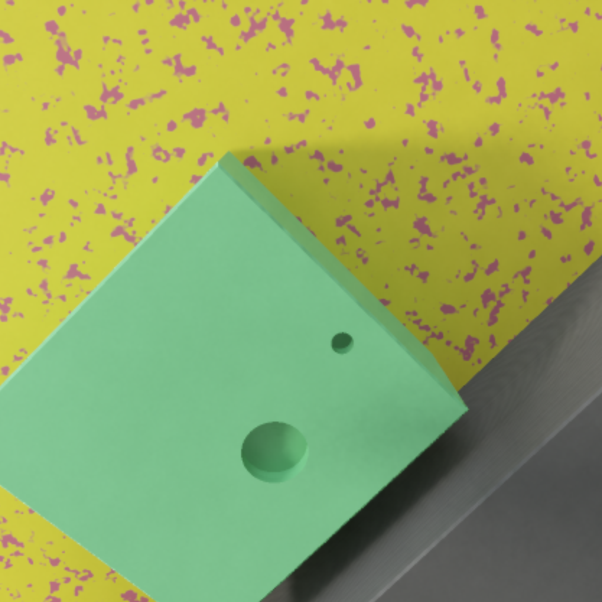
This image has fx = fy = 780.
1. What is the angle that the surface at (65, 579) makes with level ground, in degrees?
0
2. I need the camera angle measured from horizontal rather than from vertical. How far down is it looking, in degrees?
76
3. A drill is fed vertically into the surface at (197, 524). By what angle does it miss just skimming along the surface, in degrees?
90
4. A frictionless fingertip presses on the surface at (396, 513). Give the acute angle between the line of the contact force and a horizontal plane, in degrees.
0
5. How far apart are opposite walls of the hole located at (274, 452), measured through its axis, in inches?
0.5
